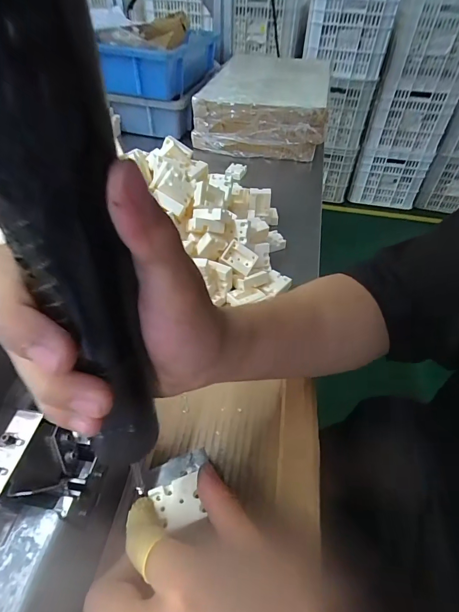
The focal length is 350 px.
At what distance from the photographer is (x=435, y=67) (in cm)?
144.9

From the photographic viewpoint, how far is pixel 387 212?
2.000m

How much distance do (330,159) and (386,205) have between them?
436 millimetres

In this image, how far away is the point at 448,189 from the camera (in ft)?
6.418

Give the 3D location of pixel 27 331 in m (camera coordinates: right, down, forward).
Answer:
(-0.064, 0.008, 0.111)

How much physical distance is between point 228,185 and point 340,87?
1.510m

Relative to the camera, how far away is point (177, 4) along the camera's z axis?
4.176 feet

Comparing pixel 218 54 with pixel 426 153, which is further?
pixel 426 153

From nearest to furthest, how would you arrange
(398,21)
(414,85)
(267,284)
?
(267,284), (398,21), (414,85)

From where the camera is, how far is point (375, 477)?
304 mm

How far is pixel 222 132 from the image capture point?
0.658 meters

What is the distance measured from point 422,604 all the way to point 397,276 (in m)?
0.247

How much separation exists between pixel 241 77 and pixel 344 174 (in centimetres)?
141.8

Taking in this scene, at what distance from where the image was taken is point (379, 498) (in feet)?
0.983

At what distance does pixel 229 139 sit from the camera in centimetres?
66.6

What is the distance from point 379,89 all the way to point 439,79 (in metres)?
0.234

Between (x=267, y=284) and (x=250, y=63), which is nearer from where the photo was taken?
(x=267, y=284)

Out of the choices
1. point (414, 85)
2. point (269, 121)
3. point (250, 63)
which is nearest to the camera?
point (269, 121)

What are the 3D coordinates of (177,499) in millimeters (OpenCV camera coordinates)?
(-33, 124, 224)

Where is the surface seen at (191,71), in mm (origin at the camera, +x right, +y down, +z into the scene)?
(-72, -452, 670)

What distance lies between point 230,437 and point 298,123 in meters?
0.562

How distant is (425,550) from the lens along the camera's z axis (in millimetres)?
272

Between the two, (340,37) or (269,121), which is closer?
(269,121)
